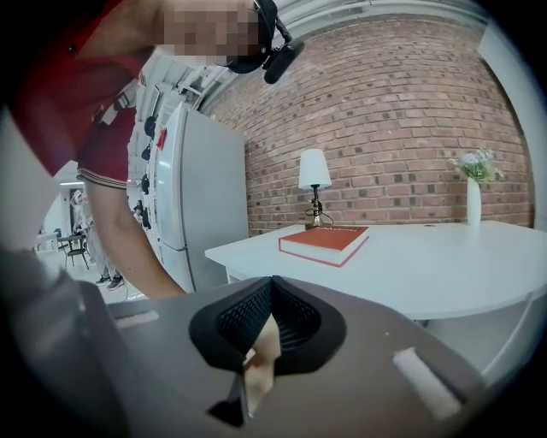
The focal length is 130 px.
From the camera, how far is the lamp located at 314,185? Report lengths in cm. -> ~57.0 cm.
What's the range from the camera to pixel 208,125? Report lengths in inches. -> ~27.2 in.
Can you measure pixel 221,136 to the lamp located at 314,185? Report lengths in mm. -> ~723 mm.
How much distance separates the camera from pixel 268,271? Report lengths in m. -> ~0.247 m.
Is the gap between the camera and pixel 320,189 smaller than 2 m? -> Yes.
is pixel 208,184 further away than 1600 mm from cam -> No.
